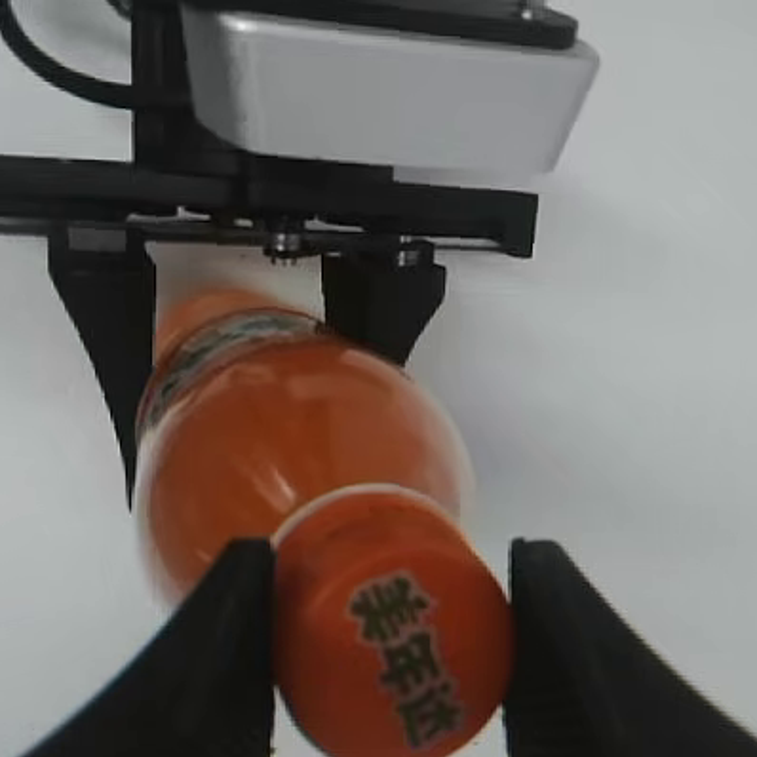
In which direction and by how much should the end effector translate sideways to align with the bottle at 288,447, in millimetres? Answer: Left 16 millimetres
